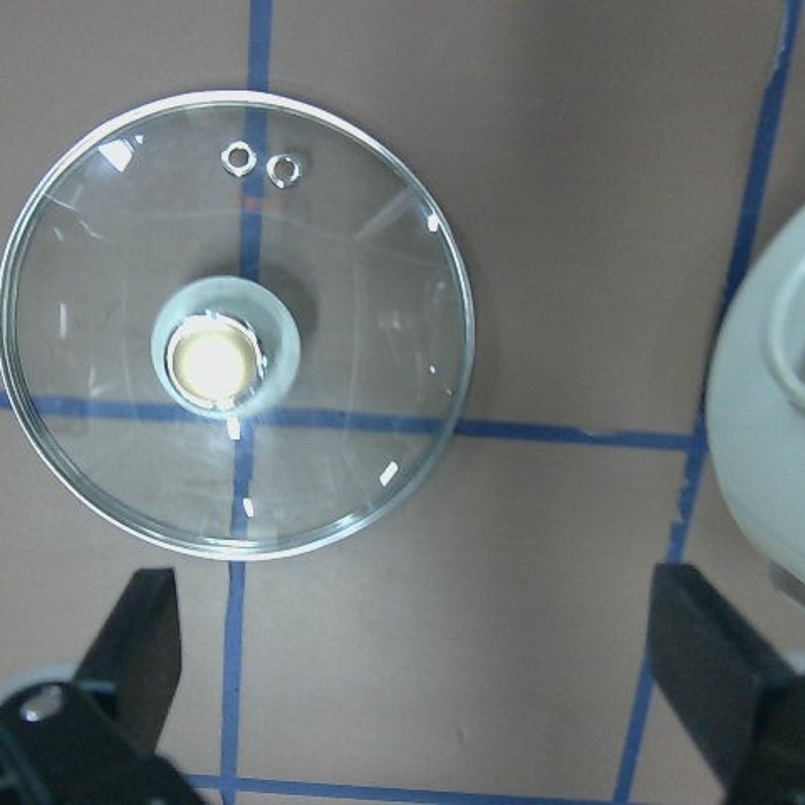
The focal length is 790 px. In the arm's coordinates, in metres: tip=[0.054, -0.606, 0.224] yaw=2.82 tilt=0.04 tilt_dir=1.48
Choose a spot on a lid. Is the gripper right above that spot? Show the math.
Lid: pixel (351, 361)
Going straight down, the gripper lands at: (384, 359)
Offset right in the image ≈ -0.018 m
Offset up in the image ≈ -0.001 m
Image right, in the arm's axes = (cos(yaw), sin(yaw)) = (cos(2.82), sin(2.82)) = (-0.949, 0.316)
Image up, in the arm's axes = (-sin(yaw), cos(yaw)) = (-0.316, -0.949)
Move = offset right · image right + offset up · image up = -0.018 · (-0.949, 0.316) + (-0.001) · (-0.316, -0.949) = (0.017, -0.005) m
Target = tip + move = (0.054, -0.606) + (0.017, -0.005) = (0.071, -0.611) m
Length of the move = √(0.017² + (-0.005)²) = 0.018 m
Lined up (within 0.02 m)? 0.018 < 0.02, so yes
